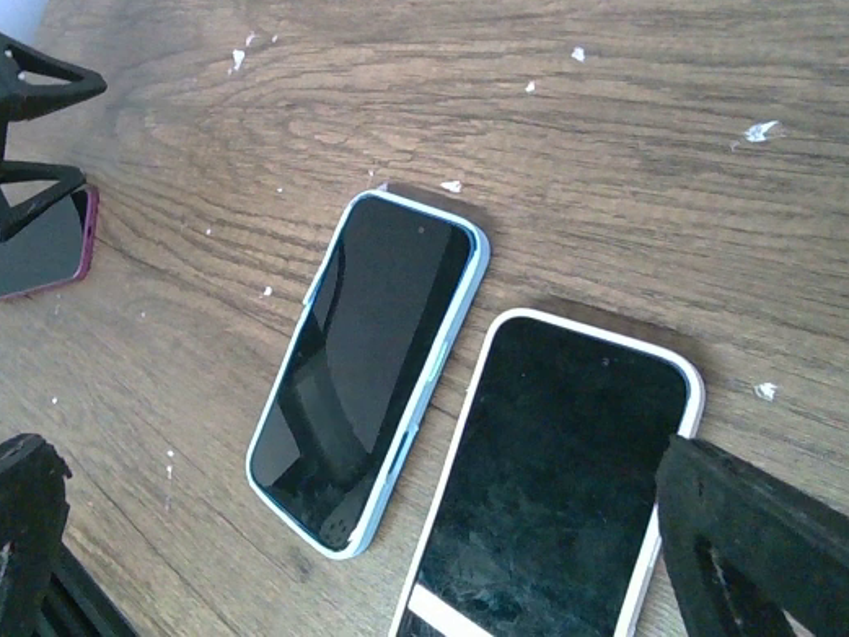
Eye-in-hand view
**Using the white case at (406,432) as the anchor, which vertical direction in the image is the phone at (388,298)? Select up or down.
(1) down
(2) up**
(2) up

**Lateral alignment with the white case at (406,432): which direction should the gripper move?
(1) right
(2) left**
(1) right

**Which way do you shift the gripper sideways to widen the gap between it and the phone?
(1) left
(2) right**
(1) left

